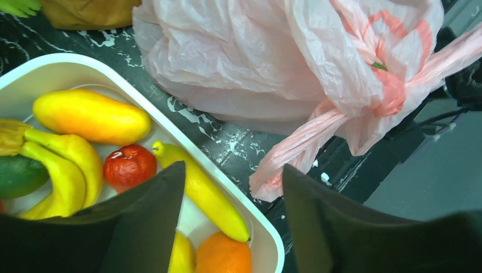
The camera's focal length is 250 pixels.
How far am I from the brown bag seen at <73, 14>, measured at the fingertips?
[a] 53.0 centimeters
[b] 35.6 centimeters
[c] 23.9 centimeters
[d] 79.0 centimeters
=> c
